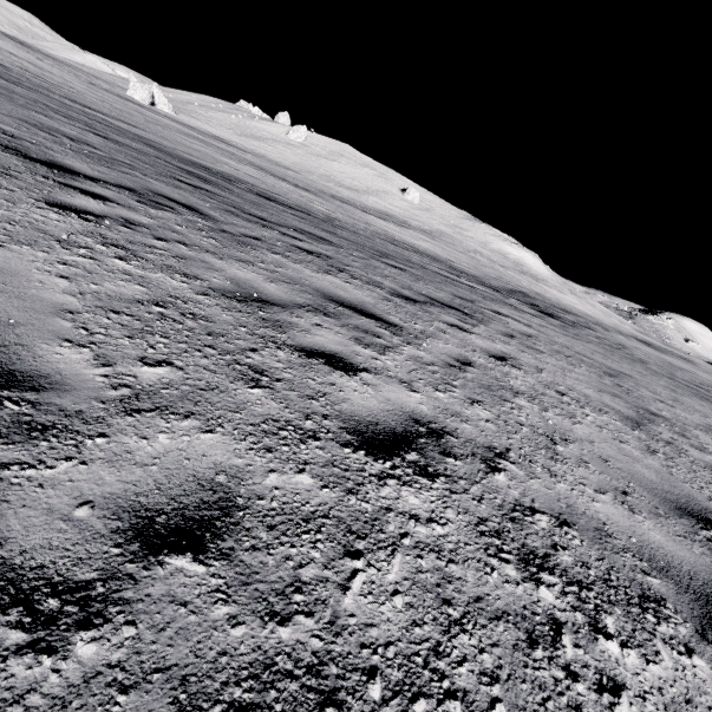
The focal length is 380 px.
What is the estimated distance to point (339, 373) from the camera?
3056mm

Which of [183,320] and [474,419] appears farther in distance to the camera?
[474,419]

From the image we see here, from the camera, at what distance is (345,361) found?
3.32 m

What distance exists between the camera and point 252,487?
65.1 inches

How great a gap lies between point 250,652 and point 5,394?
141 cm

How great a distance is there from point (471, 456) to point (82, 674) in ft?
7.76

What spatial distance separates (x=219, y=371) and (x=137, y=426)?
724mm

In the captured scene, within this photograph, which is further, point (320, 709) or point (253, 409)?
point (253, 409)

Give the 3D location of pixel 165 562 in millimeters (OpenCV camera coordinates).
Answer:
(-622, 674, 1226)

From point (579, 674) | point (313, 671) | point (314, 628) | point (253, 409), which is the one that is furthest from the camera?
point (253, 409)

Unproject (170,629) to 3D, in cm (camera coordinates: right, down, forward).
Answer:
(-53, 78, 107)

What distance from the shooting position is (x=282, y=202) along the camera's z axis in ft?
49.3

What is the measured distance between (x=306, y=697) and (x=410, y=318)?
5.16 metres

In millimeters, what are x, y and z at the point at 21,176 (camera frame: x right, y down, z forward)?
(-3826, -2057, 4215)

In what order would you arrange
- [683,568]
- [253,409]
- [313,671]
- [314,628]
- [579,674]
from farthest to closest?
[683,568]
[253,409]
[579,674]
[314,628]
[313,671]

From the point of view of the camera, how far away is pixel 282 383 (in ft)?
8.38

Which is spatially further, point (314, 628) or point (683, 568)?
point (683, 568)

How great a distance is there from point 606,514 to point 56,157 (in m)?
8.31

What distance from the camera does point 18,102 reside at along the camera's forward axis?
9.62 meters

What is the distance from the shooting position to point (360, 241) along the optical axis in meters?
13.7

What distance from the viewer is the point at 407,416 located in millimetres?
2889

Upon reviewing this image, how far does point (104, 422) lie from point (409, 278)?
9.16 m

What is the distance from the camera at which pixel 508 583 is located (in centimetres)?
179
